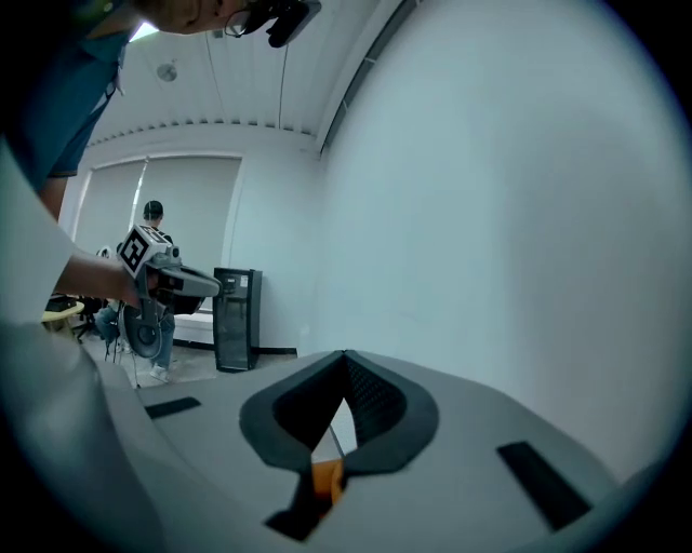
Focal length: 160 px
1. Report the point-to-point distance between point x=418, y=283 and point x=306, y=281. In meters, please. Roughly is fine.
1.68
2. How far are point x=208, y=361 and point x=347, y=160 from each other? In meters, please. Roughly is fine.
2.57
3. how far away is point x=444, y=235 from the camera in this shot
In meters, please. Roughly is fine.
0.35
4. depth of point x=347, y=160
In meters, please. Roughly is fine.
1.10
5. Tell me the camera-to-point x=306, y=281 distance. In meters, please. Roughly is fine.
1.94
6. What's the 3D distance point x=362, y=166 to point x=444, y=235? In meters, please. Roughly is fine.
0.73
